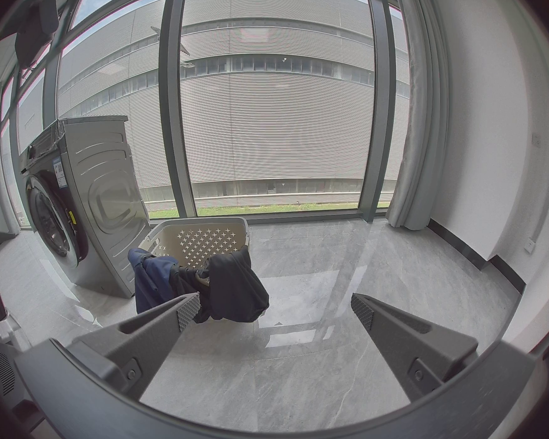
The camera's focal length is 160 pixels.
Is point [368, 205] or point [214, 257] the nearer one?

Point [214, 257].

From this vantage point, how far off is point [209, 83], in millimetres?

814 mm.

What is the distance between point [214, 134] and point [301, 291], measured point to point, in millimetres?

1089 mm.

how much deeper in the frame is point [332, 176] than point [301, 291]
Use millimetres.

510 mm.

